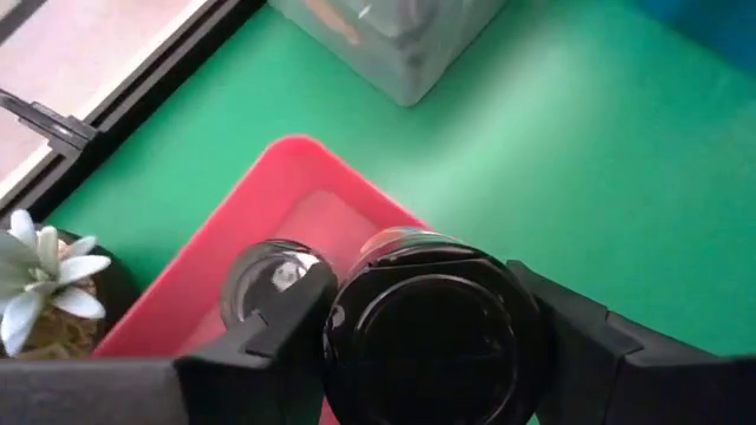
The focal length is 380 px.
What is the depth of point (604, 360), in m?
0.063
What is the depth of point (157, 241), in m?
0.261
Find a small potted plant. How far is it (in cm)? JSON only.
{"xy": [36, 283], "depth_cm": 16.4}
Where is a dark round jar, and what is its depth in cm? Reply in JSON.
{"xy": [431, 337], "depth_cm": 7.2}
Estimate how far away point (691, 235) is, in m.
0.250
